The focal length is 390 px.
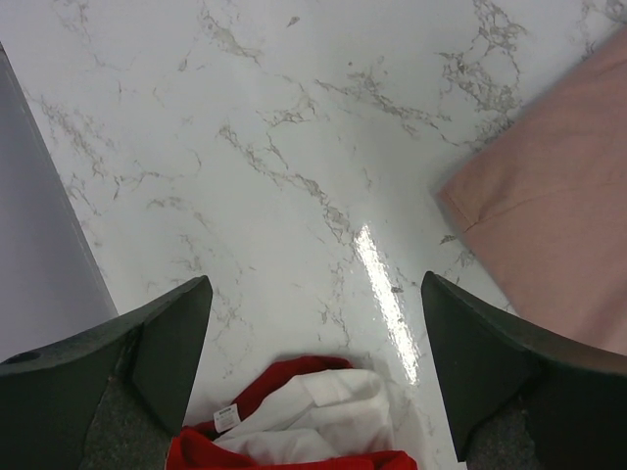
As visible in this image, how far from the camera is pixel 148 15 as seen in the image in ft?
1.163

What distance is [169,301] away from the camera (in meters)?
0.113

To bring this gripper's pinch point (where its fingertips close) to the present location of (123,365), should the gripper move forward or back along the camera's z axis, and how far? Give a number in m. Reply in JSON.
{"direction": "back", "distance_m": 0.066}

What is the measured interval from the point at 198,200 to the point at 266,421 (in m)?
0.222

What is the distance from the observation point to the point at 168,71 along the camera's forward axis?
359 mm

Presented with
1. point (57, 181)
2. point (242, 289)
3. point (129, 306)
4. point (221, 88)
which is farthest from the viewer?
point (57, 181)

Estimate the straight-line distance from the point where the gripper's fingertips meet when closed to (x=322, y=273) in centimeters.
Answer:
20.7

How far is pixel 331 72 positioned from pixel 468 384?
288 mm

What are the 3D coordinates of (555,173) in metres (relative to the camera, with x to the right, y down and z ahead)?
(0.187, -0.049, 0.301)

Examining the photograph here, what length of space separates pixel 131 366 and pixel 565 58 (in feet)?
1.139

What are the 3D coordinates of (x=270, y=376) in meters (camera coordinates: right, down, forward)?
(-0.047, 0.136, 0.371)

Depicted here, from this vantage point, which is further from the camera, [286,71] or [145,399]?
[286,71]

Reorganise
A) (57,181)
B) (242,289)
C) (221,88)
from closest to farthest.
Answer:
(221,88) < (242,289) < (57,181)

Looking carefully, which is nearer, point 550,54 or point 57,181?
point 550,54

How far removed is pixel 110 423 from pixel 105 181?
1.218 feet

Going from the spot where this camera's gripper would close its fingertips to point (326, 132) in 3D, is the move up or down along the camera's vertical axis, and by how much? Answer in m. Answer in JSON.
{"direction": "up", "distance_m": 0.109}

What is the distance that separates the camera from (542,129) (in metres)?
0.298

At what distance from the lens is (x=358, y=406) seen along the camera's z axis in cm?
32.8

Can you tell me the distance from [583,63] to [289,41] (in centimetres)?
23.2

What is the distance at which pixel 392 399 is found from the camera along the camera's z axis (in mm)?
360

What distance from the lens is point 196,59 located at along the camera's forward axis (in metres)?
0.351

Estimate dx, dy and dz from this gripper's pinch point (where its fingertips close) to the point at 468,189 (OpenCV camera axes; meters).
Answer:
(0.122, -0.056, 0.159)

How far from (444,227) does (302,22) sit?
0.213 meters

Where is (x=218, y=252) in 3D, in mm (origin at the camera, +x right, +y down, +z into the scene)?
(-97, 15, 375)

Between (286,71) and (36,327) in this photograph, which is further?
(36,327)

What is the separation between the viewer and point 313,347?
1.210 feet

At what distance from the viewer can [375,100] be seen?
32.3 cm
